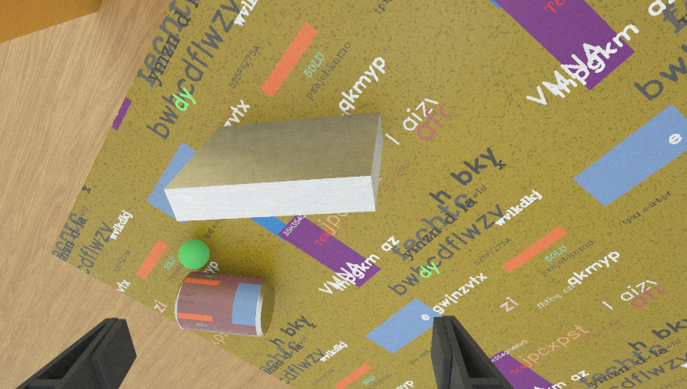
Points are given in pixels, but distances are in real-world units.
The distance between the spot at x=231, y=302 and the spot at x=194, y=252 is 76 millimetres.
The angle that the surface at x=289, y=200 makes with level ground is 0°.
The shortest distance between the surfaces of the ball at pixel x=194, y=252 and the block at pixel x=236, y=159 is 130 millimetres.
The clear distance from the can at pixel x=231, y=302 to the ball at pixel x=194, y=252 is 11 millimetres.
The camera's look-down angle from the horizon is 57°.
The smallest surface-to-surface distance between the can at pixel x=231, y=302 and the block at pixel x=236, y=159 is 164 millimetres.
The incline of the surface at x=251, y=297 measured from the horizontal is 63°.
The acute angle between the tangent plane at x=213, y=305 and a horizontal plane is 41°.
